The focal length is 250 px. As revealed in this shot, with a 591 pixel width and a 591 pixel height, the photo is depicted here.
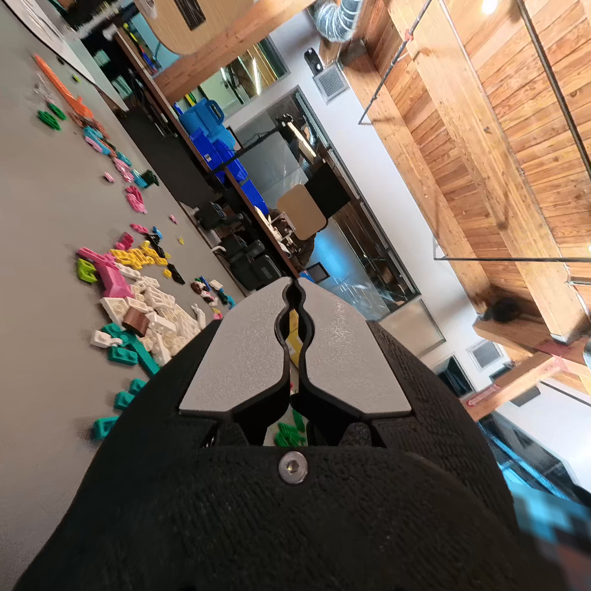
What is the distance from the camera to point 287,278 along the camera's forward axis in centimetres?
12.4

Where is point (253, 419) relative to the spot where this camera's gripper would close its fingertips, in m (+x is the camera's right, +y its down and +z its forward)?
(-0.011, 0.042, -0.076)

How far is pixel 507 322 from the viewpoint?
3878 mm

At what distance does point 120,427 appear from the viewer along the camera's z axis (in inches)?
2.40

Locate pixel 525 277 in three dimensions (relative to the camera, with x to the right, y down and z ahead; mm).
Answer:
(2695, -207, 2905)

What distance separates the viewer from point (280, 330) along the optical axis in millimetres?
98

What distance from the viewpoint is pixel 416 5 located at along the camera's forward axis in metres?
2.354

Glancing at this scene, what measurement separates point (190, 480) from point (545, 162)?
362.9 cm

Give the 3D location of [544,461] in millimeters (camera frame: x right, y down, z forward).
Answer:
(3893, 2592, 3869)

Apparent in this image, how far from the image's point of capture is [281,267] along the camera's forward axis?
73.67 inches

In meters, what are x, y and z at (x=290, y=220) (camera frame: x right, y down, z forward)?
(-0.038, -0.531, 1.764)

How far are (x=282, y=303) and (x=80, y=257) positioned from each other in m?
0.154

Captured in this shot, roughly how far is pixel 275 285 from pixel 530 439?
603.4cm

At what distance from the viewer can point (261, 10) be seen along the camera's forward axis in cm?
228.8

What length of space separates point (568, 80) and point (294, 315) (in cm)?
303.5

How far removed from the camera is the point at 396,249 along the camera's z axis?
403.4 cm

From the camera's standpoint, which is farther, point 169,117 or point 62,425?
point 169,117

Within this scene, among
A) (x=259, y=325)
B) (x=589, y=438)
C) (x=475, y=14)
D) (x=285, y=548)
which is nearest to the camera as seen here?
(x=285, y=548)

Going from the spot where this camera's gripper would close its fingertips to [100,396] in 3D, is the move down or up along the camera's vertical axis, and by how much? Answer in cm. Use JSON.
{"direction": "down", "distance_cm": 5.8}

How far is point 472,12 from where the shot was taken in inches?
86.39

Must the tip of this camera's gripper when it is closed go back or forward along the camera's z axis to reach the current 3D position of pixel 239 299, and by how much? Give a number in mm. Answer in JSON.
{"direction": "forward", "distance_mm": 341}

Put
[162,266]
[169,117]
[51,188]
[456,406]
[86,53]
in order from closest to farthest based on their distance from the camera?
[456,406] → [51,188] → [162,266] → [86,53] → [169,117]

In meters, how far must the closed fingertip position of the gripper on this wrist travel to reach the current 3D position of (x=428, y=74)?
3.469

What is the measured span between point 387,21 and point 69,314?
14.740 ft

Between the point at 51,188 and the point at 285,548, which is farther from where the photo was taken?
the point at 51,188

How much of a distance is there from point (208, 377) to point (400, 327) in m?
4.639
